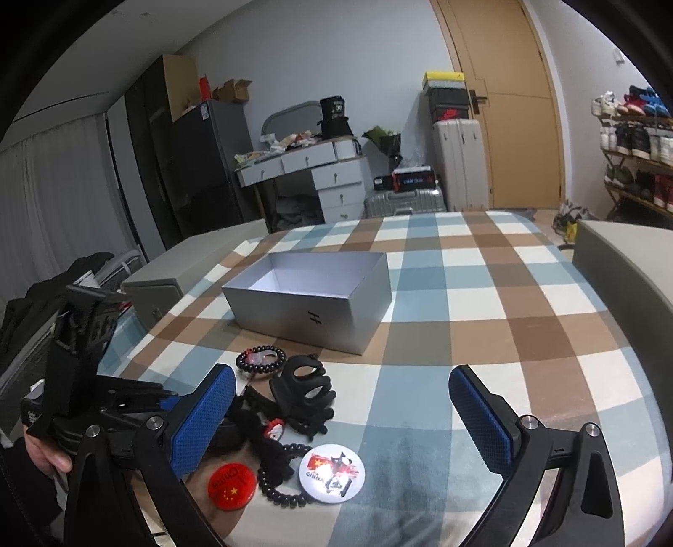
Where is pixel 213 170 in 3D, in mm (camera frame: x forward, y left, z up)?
(1761, 1068, 991)

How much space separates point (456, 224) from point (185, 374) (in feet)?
1.789

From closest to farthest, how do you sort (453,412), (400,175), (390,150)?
1. (453,412)
2. (400,175)
3. (390,150)

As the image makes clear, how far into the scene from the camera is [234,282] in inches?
12.23

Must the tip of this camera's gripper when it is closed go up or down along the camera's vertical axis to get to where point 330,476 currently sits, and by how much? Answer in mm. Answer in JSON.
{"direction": "down", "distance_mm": 80}

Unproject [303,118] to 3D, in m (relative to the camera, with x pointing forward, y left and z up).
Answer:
(1.784, 0.331, 1.430)

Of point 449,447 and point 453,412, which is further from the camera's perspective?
point 453,412

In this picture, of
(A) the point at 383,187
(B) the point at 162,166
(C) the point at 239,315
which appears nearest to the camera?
(C) the point at 239,315

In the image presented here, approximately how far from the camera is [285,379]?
0.599ft

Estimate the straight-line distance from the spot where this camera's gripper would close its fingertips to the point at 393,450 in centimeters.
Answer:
8.3

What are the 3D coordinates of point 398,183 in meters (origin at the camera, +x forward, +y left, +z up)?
(1.363, -0.308, 0.611)

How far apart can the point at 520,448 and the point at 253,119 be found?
264.6cm

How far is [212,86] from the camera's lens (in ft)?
5.767

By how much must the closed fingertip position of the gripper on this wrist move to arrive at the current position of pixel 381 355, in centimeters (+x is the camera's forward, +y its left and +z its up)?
(10.8, -3.4, -2.4)

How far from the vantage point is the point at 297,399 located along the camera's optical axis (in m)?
0.179

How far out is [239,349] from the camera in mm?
287

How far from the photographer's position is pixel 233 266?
567 mm

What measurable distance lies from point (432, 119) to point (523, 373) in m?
1.978

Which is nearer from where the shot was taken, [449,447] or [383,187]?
[449,447]

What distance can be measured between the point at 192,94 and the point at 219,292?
8.618 feet

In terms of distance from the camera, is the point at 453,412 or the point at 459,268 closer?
the point at 453,412

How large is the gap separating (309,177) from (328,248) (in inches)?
71.53

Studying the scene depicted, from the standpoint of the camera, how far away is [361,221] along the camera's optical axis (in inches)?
25.35

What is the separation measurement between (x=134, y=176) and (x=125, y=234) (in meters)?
0.831

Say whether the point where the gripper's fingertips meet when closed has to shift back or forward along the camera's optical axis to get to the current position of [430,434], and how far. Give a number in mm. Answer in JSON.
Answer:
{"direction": "forward", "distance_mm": 27}

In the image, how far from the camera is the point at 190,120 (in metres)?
1.537

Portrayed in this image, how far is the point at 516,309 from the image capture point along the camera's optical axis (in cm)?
24.0
